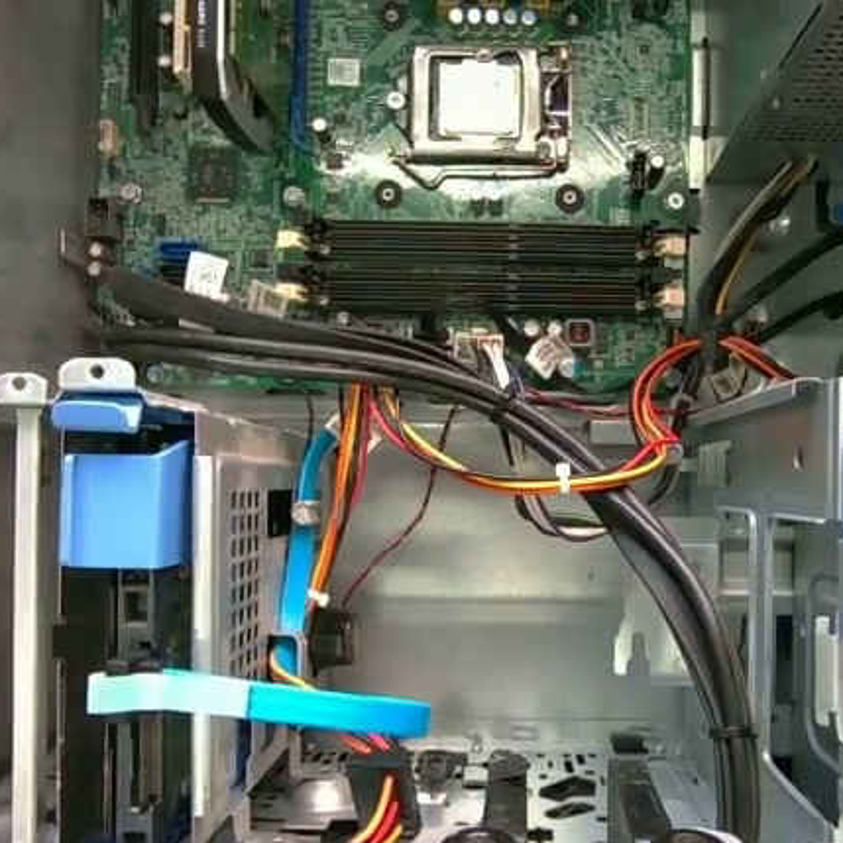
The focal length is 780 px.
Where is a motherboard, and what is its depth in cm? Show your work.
Pixel: (452, 171)
Edge pixels: (99, 194), (690, 194)
Size in pixels = 690 - 99 = 591 px
Real size: about 24.4 cm
Depth = focal length * real size / size in pixels = 780 * 24.4 / 591 = 32.2 cm
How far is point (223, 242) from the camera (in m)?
0.317
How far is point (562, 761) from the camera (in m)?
0.315
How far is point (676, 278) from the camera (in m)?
0.309
